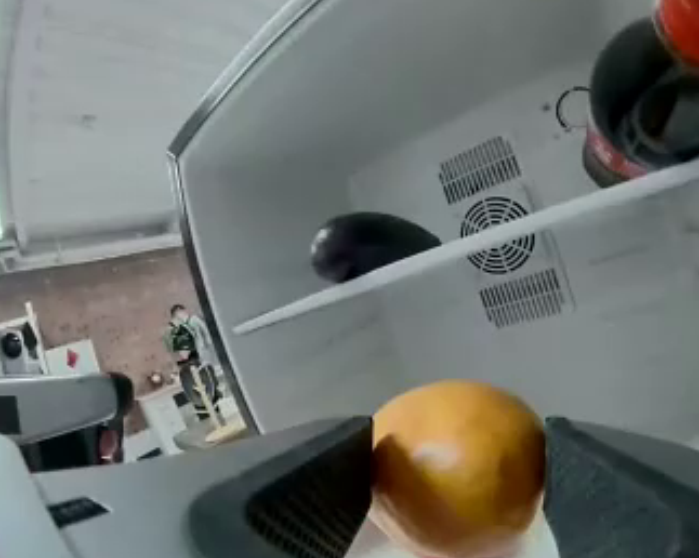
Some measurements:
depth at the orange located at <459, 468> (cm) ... 10
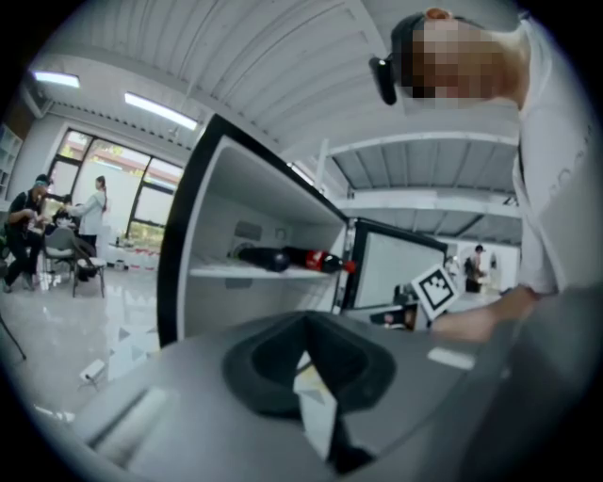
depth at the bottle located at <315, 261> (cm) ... 37
